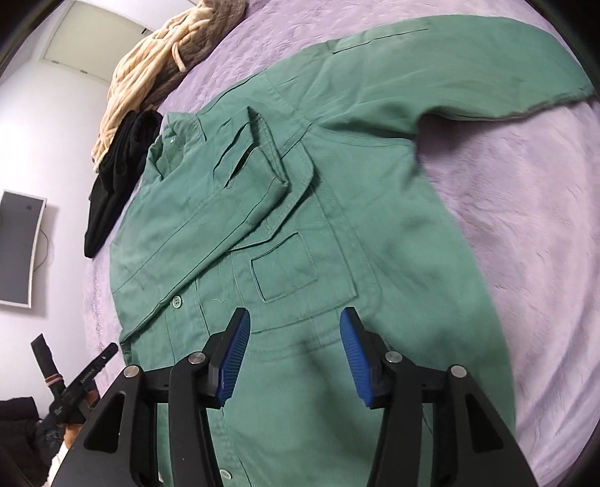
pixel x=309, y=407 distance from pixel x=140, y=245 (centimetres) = 32.8
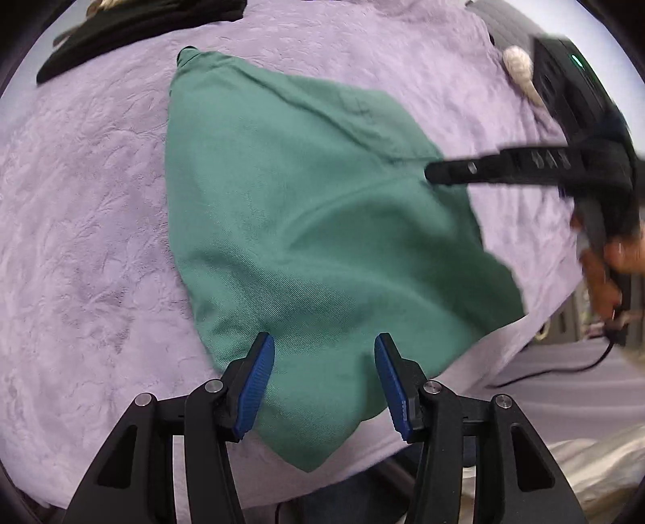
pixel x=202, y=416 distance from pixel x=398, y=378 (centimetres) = 6.9
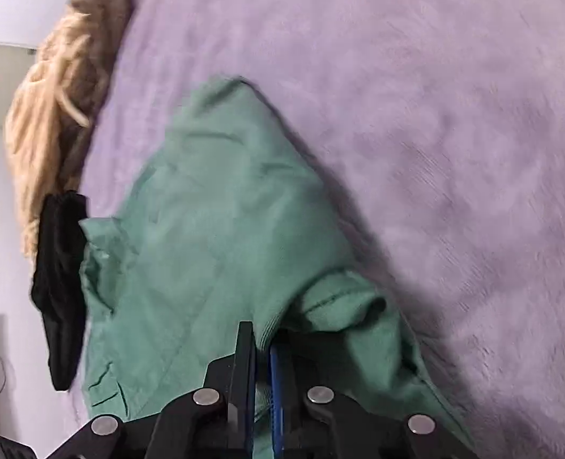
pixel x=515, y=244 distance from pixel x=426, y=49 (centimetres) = 9.0
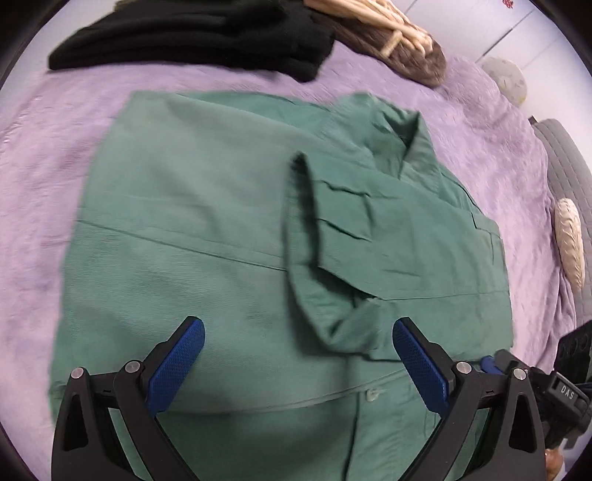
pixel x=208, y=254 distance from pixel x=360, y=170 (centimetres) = 13.8
